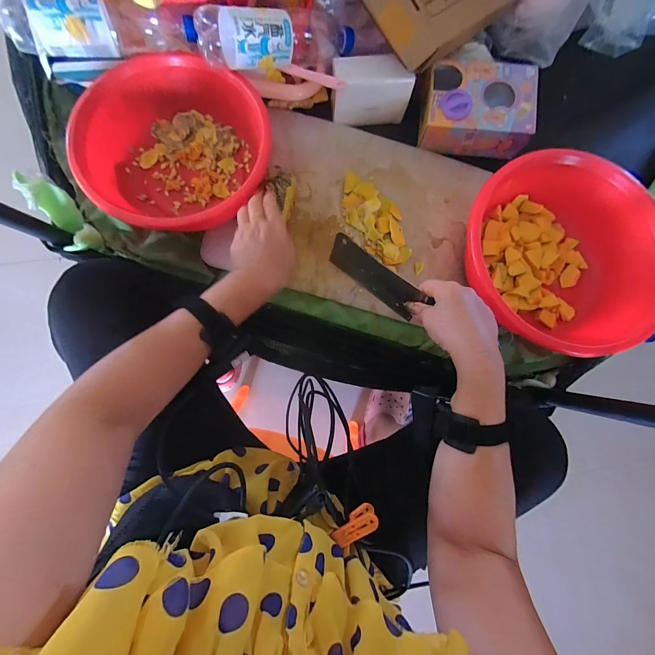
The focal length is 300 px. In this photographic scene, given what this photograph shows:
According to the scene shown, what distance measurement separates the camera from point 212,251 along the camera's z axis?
51.3 cm

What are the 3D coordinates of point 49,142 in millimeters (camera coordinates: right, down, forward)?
(-444, -295, 486)

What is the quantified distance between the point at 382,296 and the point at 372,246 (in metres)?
0.10

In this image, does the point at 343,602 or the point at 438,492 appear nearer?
the point at 343,602

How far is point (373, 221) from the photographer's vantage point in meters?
0.50

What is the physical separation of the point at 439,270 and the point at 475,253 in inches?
3.72

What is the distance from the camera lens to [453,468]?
325 millimetres

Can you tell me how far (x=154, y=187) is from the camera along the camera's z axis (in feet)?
1.68

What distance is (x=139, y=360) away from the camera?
27.9 cm

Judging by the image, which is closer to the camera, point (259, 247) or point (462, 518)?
point (462, 518)

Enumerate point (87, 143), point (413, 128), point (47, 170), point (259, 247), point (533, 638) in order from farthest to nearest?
point (413, 128), point (47, 170), point (87, 143), point (259, 247), point (533, 638)

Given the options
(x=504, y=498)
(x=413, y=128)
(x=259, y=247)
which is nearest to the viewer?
(x=504, y=498)

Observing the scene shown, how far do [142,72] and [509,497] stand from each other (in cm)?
75.2

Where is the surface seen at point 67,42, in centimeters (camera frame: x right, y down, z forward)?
(-35.6, -39.0, 41.6)

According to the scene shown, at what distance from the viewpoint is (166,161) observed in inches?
20.43

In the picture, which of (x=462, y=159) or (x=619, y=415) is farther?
(x=462, y=159)

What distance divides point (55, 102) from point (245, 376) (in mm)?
627

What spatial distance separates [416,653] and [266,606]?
11.2 centimetres

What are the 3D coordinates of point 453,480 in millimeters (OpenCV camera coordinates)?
(134, 162, 324)

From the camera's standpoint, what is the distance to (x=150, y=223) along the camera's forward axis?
421 mm

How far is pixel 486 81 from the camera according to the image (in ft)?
1.67

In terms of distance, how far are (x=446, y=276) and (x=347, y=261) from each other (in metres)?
0.18

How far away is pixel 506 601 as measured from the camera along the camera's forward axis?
0.26m
